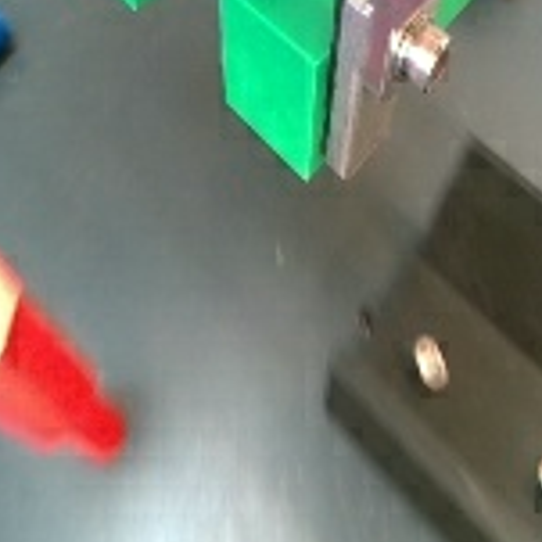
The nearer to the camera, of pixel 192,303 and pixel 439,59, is pixel 439,59.
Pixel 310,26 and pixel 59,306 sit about 14.7 cm from each other.
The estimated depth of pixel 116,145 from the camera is 24.8 cm.
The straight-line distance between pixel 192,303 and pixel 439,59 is 13.7 cm.
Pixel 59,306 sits 22.8 cm from the camera.
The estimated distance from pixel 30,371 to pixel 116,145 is 13.2 cm.
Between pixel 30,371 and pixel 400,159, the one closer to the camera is pixel 30,371.
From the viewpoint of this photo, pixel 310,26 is 12.9 cm away.
